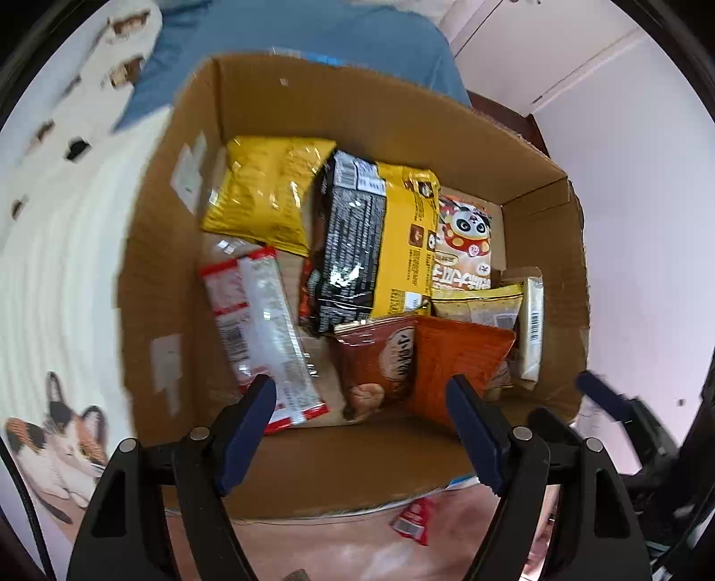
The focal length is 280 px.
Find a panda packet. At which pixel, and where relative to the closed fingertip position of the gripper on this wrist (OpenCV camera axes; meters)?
(464,236), offset (0.100, -0.098, 0.112)

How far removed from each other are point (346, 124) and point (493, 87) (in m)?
2.092

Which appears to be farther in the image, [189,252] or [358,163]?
[358,163]

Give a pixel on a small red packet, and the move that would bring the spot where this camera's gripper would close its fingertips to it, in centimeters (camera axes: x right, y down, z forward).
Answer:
[413,520], offset (6.3, 22.5, 11.4)

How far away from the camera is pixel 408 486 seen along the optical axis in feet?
0.416

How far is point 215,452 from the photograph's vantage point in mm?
65

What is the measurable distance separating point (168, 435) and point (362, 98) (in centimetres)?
24.7

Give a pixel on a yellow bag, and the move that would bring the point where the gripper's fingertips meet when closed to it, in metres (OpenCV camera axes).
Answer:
[264,191], offset (-0.067, -0.112, 0.041)

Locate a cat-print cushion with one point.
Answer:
[53, 442]

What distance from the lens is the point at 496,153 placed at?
20.0 cm

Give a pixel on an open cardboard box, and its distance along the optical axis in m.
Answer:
(170, 250), 0.129 m

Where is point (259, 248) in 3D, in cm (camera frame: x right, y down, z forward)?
(-7.8, -4.2, 19.9)

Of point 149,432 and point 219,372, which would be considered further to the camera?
point 219,372

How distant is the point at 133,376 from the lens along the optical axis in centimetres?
8.8

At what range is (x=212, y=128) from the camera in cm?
14.6

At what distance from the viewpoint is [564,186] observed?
0.210 m

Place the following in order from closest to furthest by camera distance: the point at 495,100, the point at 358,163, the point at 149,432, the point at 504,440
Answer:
the point at 504,440
the point at 149,432
the point at 358,163
the point at 495,100

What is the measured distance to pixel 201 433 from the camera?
70mm

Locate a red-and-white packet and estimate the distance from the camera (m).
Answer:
[259,330], 0.189 m

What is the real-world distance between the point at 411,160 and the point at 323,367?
0.644 feet

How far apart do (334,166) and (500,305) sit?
181mm

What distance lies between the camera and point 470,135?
18.1 cm

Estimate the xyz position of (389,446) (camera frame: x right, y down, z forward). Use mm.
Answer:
(21, 105, 180)
